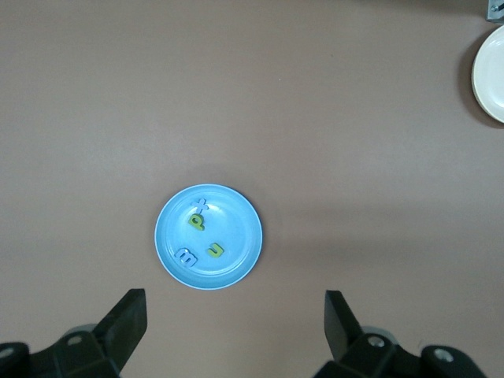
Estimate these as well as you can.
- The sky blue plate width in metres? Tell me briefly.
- Looks like 0.199 m.
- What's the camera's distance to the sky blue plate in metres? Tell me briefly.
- Looks like 0.585 m.
